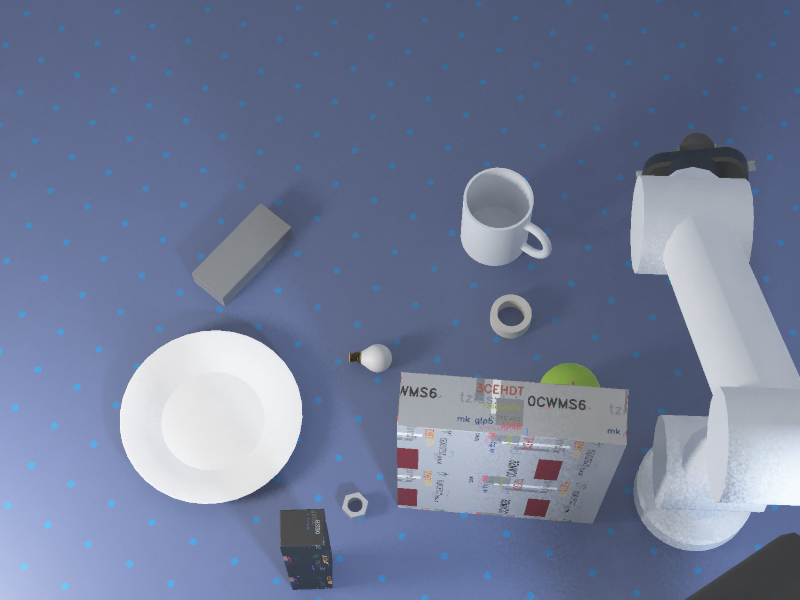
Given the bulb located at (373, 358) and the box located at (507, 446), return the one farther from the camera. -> bulb
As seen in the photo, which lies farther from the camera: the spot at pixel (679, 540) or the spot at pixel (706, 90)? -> spot at pixel (706, 90)
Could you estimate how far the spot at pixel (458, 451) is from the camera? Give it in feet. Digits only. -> 4.9
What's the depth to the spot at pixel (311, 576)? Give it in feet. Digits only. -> 5.3
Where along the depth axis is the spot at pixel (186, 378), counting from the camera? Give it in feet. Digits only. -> 5.8
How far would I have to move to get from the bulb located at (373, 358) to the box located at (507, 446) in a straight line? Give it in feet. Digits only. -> 1.0
